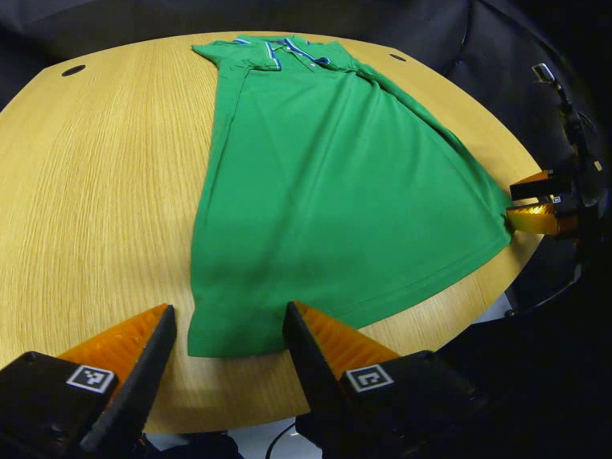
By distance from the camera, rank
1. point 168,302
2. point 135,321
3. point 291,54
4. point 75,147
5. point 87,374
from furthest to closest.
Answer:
point 291,54 > point 75,147 > point 168,302 > point 135,321 > point 87,374

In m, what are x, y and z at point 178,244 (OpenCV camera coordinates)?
(-0.079, 0.012, 0.147)

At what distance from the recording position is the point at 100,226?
0.444ft

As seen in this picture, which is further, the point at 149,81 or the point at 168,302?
the point at 149,81

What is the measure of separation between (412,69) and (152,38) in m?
0.636

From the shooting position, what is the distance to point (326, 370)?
87 millimetres

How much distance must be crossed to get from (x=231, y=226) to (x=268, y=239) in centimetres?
2.6

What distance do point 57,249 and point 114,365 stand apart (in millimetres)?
120

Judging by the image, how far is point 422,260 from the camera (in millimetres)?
186

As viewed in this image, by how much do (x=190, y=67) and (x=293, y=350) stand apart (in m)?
0.401

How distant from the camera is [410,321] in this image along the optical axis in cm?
16.3

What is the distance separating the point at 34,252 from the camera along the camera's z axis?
0.347 feet

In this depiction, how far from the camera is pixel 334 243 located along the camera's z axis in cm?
17.4

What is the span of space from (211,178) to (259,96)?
14.2 cm

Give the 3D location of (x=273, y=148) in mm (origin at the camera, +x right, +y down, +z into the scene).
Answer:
(-26, -78, 206)

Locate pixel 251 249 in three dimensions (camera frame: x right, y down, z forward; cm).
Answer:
(-3.4, 1.4, 15.7)

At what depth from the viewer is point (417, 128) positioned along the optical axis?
279mm

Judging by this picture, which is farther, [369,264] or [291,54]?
[291,54]

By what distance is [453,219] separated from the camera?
8.44 inches

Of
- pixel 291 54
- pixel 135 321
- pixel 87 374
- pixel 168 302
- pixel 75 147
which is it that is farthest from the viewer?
pixel 291 54

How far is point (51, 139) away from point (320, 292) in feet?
1.035

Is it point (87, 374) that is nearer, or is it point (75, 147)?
point (87, 374)

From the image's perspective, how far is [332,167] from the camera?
20.7cm
